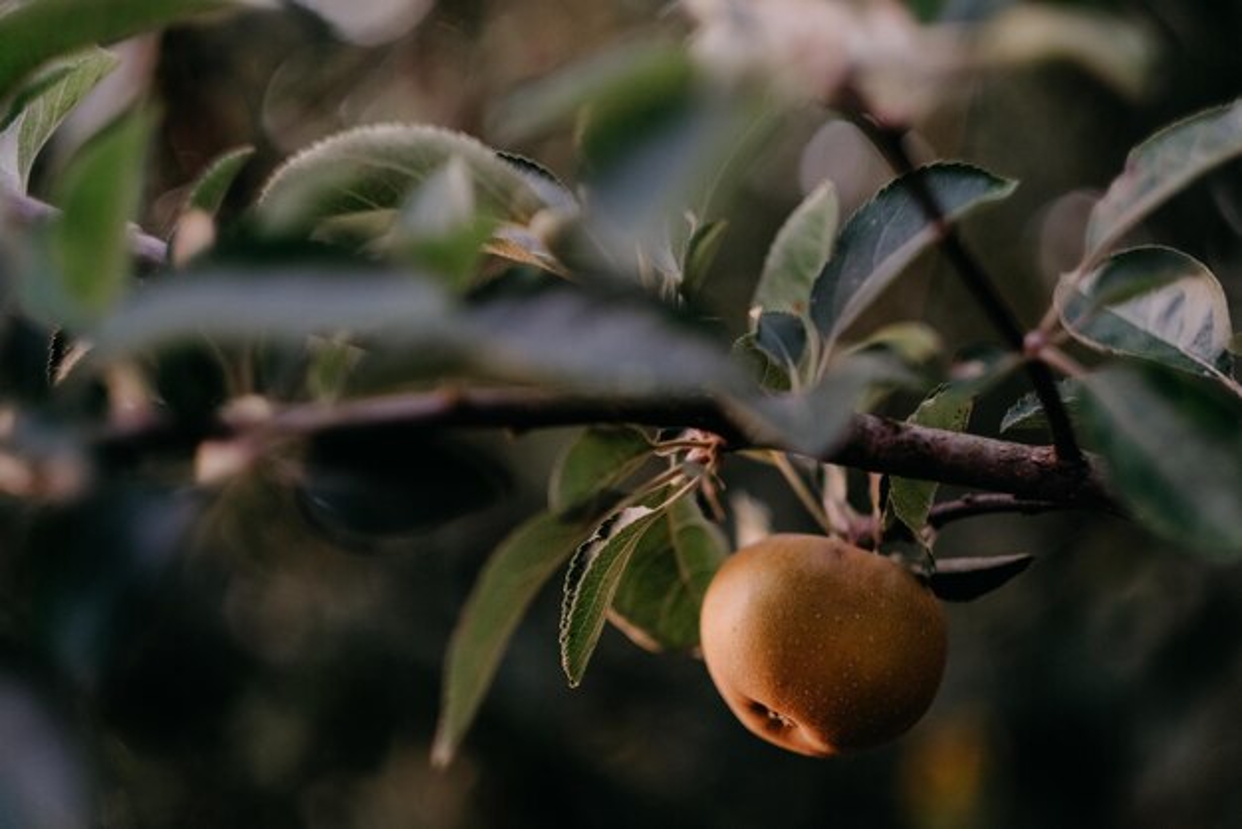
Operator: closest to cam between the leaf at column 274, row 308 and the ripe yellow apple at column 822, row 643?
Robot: the leaf
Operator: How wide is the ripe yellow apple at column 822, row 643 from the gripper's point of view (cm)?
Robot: 6.5 cm
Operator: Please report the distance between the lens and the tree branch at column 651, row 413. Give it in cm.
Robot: 53.7 cm
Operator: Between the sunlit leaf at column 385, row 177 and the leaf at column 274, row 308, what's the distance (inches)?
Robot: 6.0 in
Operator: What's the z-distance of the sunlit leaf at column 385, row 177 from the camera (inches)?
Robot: 23.0 in
